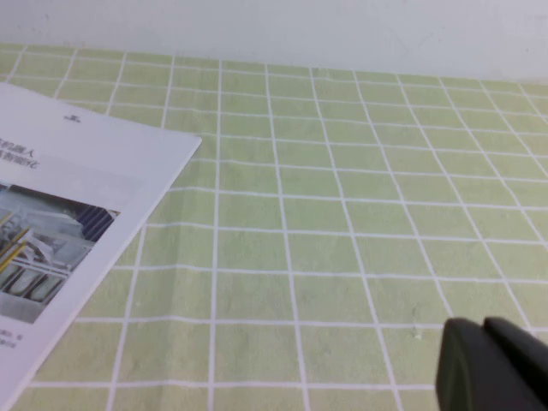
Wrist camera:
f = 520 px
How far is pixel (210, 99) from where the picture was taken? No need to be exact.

49 cm

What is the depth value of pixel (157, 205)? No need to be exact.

36 cm

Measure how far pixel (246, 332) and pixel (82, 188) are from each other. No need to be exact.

16 cm

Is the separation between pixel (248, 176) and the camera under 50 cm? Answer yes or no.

yes

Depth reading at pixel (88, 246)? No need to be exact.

32 cm

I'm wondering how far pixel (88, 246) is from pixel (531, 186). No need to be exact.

36 cm

